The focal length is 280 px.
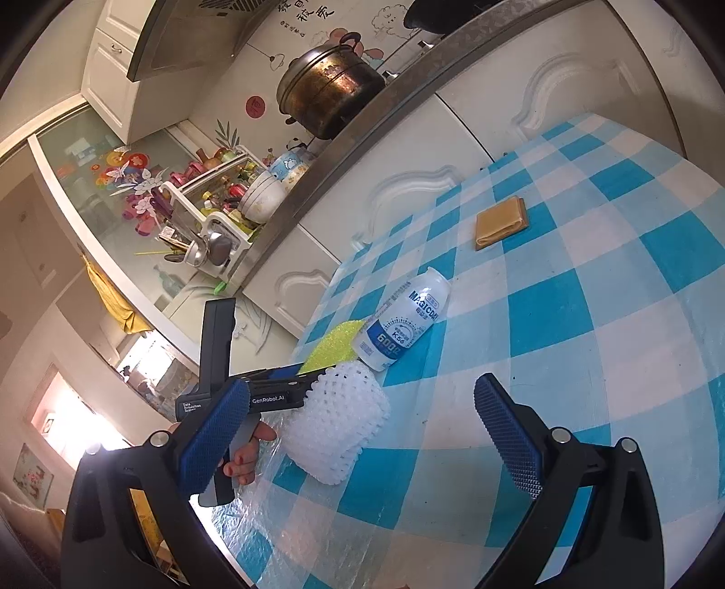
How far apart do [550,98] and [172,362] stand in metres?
2.97

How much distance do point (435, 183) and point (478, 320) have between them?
353 mm

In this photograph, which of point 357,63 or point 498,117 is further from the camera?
point 357,63

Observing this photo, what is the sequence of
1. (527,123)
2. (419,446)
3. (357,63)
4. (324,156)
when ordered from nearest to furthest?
1. (419,446)
2. (527,123)
3. (324,156)
4. (357,63)

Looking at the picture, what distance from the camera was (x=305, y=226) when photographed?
0.62 meters

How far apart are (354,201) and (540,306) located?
1.500 ft

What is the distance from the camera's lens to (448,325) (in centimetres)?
22.3

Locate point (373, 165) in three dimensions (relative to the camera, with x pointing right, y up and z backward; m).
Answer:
(0.017, 0.251, -0.478)

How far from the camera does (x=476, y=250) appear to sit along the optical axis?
0.868ft

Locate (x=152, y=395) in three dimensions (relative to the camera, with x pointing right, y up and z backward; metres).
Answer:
(-2.127, -0.953, -2.077)

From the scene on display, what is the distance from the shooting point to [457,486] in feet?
0.39

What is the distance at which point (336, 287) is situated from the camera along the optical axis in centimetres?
55.9

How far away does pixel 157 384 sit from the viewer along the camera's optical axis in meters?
1.98

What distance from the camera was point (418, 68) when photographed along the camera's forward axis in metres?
0.31

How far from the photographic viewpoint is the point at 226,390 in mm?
93

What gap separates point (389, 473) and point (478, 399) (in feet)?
0.30

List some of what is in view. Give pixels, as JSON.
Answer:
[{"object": "white foam net", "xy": [337, 428]}]
